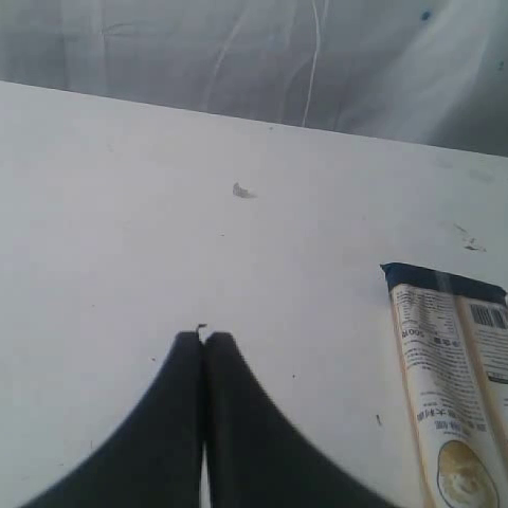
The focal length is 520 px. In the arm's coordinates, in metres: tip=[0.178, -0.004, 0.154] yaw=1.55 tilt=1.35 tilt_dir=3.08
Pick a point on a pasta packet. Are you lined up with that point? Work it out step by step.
Pasta packet: at (464, 380)
Going straight down, the gripper lands: below the picture
Gap right in the picture ≈ 0.188 m
Gap up in the picture ≈ 0.139 m
Picture right, in the arm's axes = (cos(yaw), sin(yaw)) = (cos(1.55), sin(1.55)) = (0.021, 1.000)
Picture up, in the arm's axes = (-sin(yaw), cos(yaw)) = (-1.000, 0.021)
Move = gap right · picture right + gap up · picture up = 0.188 · (0.021, 1.000) + 0.139 · (-1.000, 0.021) = (-0.135, 0.191) m
New position = tip + move = (0.178, -0.004) + (-0.135, 0.191) = (0.043, 0.187) m
Length of the move = √((-0.135)² + 0.191²) = 0.234 m
Lined up (within 0.02 m)? 0.234 ≥ 0.02, so no
